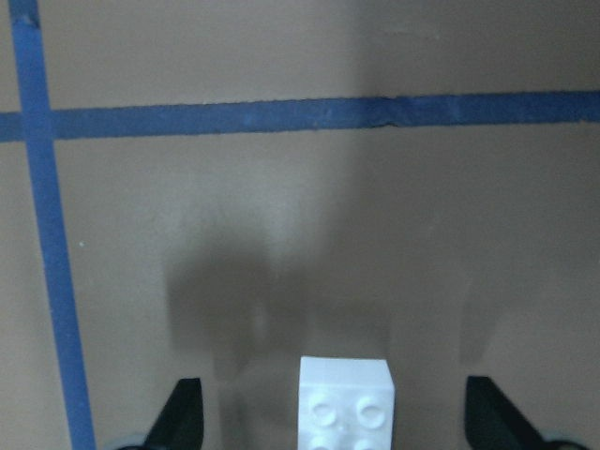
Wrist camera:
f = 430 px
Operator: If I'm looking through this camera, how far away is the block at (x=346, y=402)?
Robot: approx. 14.0 cm
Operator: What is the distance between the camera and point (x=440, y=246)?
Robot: approx. 15.1 cm
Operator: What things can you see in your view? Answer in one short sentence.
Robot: I can see a white studded toy brick, strips of blue tape on a greyish-brown surface, and the dark tips of my gripper.
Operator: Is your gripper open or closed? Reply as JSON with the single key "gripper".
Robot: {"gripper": "open"}
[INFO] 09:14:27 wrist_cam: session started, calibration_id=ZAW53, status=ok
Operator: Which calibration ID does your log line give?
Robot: ZAW53
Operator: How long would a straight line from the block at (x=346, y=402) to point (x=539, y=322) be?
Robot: approx. 7.6 cm
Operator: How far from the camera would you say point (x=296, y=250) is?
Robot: approx. 15.3 cm
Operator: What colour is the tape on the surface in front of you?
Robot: Blue
